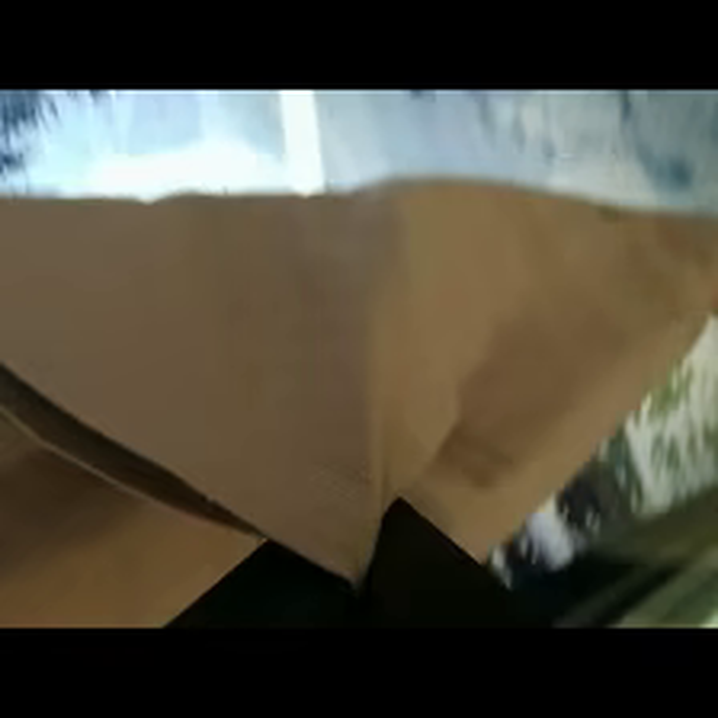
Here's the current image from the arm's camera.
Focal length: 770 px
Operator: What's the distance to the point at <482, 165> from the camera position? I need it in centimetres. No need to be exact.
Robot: 50 cm.
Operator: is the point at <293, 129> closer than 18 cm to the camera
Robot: No.
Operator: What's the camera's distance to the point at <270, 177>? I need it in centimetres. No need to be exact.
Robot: 36 cm.
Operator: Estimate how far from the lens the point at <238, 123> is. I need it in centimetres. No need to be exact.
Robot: 35 cm.
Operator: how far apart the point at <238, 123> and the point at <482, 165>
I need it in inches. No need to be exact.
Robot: 8 in.
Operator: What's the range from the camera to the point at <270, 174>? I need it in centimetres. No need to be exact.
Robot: 36 cm.
